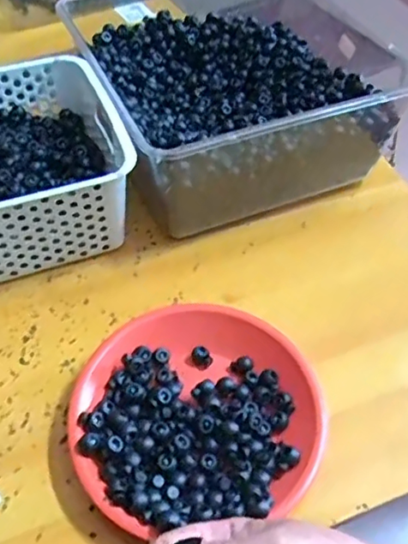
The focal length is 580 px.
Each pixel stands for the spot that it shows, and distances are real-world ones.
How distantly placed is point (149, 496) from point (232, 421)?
85mm

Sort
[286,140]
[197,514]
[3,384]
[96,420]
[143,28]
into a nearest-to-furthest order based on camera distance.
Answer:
[197,514] → [96,420] → [3,384] → [286,140] → [143,28]

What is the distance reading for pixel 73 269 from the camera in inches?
22.50

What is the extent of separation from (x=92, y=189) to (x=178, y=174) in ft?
0.266

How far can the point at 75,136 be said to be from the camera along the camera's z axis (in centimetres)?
63.1

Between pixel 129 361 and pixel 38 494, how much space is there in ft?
0.390

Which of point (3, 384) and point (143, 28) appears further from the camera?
point (143, 28)

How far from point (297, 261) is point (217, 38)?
0.303 m

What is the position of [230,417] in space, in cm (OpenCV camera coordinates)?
(2.1, 11.4, 46.0)

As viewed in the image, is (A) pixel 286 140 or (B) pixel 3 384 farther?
(A) pixel 286 140

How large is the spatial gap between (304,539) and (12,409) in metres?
0.282

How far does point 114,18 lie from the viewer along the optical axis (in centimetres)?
92.7

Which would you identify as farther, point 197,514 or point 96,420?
point 96,420

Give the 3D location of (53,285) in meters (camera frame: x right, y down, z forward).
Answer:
(-0.145, 0.013, 0.560)

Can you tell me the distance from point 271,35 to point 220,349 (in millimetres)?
402

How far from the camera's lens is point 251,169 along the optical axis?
55.7 centimetres

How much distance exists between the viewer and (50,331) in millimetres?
529

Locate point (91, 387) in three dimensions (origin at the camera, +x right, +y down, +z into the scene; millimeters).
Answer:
(-90, 92, 469)

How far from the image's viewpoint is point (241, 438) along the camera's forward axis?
1.479 feet

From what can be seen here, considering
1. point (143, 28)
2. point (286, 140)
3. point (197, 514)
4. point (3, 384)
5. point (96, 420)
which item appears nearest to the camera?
point (197, 514)

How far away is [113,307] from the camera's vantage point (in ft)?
1.799

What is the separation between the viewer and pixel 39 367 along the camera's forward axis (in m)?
0.507

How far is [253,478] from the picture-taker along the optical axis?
1.406 ft
